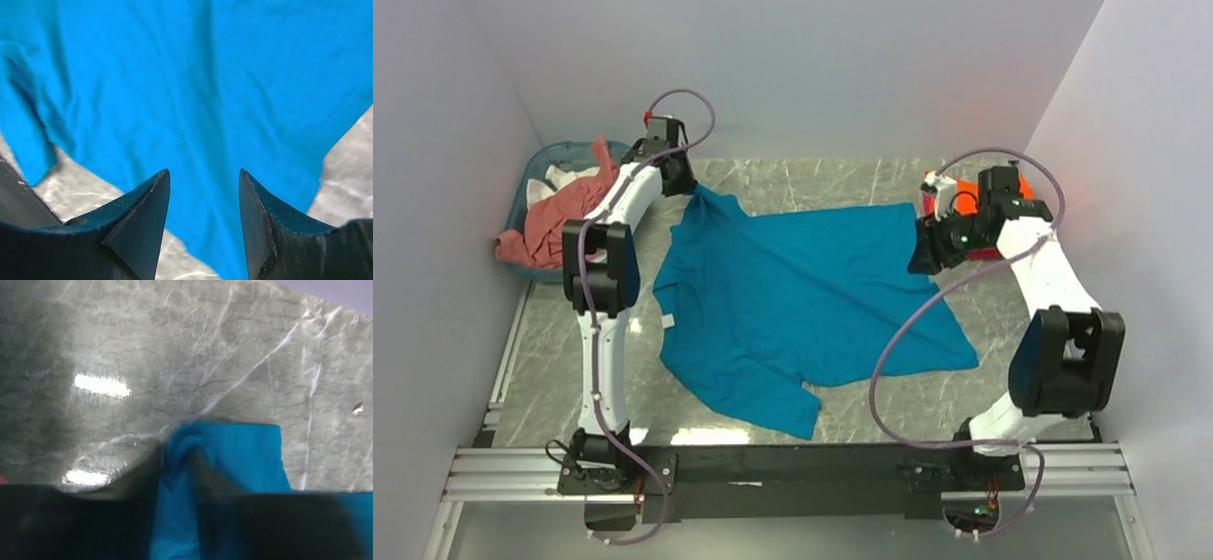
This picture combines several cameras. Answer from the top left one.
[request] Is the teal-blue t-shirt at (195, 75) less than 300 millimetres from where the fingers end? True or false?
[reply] true
